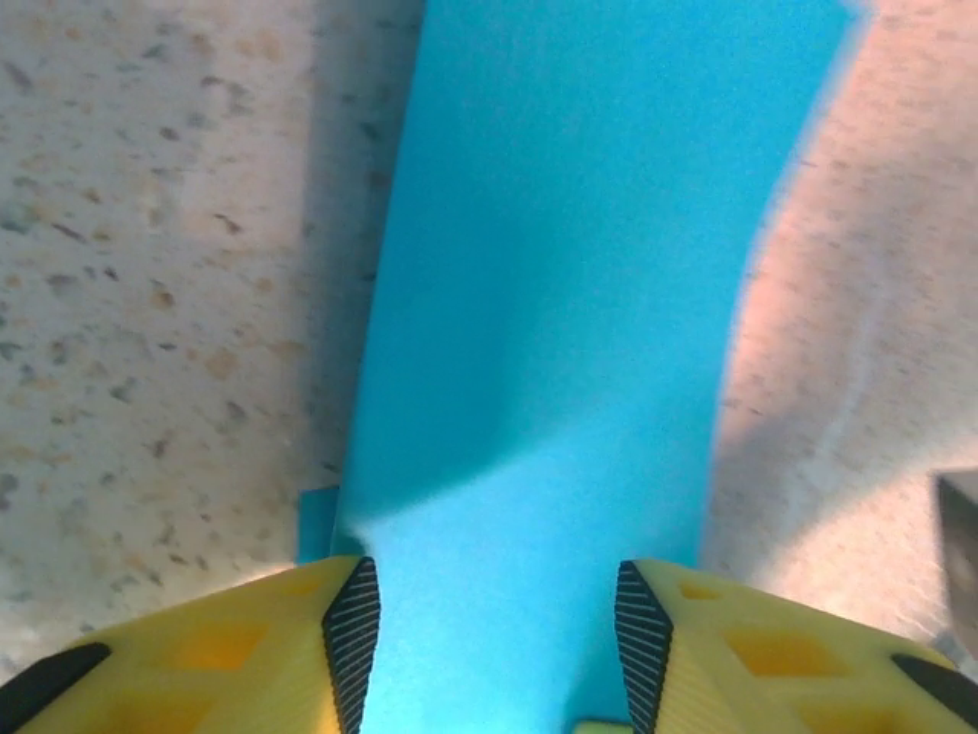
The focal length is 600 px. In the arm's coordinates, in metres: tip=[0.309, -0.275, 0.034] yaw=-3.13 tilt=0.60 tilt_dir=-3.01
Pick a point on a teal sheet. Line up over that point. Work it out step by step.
Teal sheet: pixel (596, 149)
Spot straight below the gripper: (437, 520)
Gap right in the image ≈ 0.035 m
Gap up in the image ≈ 0.062 m
Image right, in the arm's axes = (cos(yaw), sin(yaw)) = (cos(-3.13), sin(-3.13)) = (-1.000, -0.012)
Image up, in the arm's axes = (-sin(yaw), cos(yaw)) = (0.012, -1.000)
Move = gap right · image right + gap up · image up = 0.035 · (-1.000, -0.012) + 0.062 · (0.012, -1.000) = (-0.034, -0.062) m
Goal = tip + move = (0.309, -0.275) + (-0.034, -0.062) = (0.275, -0.337) m
Length of the move = √((-0.034)² + (-0.062)²) = 0.071 m
Lined up before the move (within 0.02 m)? 0.071 ≥ 0.02, so no
